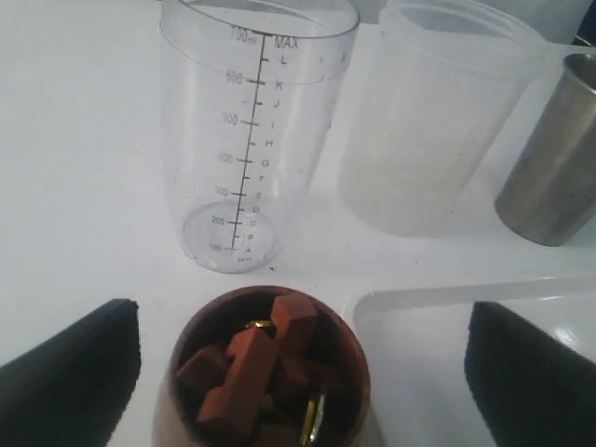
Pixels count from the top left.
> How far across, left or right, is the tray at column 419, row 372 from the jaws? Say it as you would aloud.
Right by sixty-five millimetres.
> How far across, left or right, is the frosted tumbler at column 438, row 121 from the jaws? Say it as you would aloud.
Right by eighty-one millimetres.
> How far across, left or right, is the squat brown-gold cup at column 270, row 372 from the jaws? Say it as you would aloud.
Left by ten millimetres.
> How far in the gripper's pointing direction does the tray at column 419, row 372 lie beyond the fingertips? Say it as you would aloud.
One hundred millimetres.
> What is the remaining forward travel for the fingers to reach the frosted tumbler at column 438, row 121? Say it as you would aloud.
One hundred sixty-seven millimetres.
